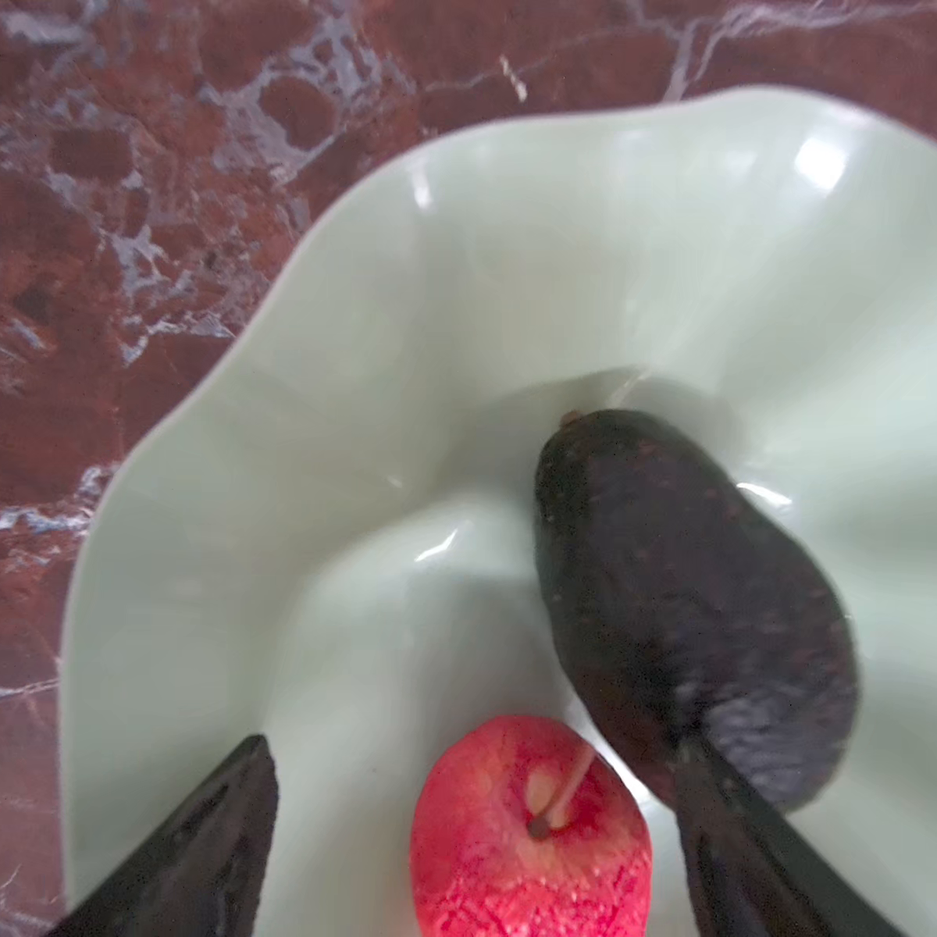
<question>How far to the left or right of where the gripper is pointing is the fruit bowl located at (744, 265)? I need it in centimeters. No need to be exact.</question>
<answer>6 cm to the right, roughly.</answer>
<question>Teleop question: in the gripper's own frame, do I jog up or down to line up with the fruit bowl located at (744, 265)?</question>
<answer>It's up in the gripper's frame.</answer>
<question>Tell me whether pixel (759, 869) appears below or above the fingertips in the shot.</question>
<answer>In the shot, pixel (759, 869) is below the fingertips.</answer>
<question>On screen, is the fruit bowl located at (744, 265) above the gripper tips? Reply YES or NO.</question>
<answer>YES.</answer>
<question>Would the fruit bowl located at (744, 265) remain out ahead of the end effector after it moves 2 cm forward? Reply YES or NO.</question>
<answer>YES</answer>
